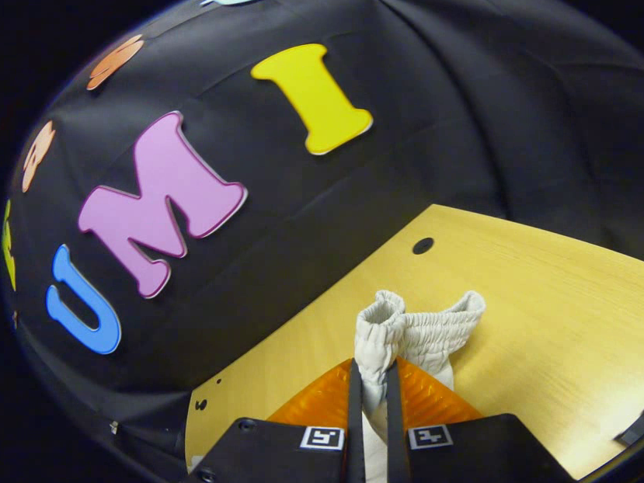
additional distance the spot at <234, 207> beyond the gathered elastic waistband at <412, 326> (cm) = 36
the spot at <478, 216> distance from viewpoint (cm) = 47
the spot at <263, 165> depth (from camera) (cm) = 49
